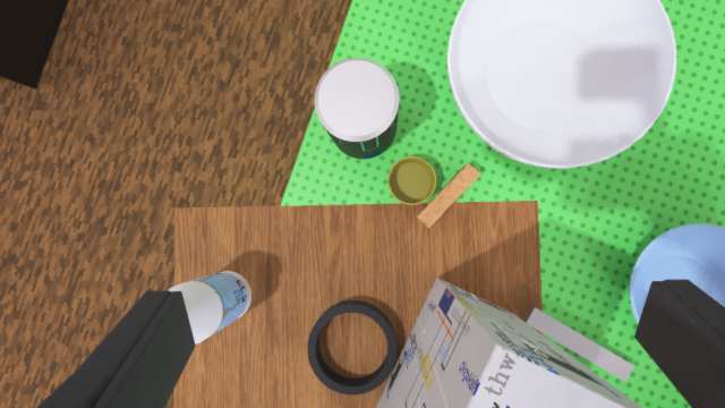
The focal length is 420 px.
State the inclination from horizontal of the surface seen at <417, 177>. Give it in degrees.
0
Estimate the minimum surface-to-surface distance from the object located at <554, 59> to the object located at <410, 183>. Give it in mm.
54
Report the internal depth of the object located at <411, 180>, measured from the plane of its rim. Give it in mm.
22
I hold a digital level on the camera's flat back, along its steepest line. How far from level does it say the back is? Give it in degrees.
4
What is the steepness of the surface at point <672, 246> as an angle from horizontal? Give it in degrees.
42
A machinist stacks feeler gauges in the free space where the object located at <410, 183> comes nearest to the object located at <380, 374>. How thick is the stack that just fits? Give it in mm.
115
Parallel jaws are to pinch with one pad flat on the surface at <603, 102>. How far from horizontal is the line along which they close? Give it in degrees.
65
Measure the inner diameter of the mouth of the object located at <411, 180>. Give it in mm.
48
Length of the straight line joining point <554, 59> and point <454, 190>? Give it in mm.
182
